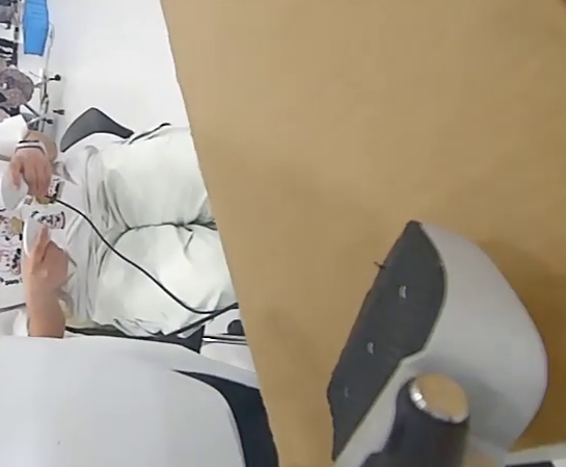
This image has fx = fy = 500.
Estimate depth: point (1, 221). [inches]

34.9

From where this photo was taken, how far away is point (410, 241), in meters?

0.108

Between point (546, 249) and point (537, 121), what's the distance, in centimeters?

2.6

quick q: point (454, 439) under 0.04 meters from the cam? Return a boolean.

false

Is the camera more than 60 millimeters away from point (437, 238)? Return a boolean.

true

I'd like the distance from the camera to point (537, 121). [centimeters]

11.5

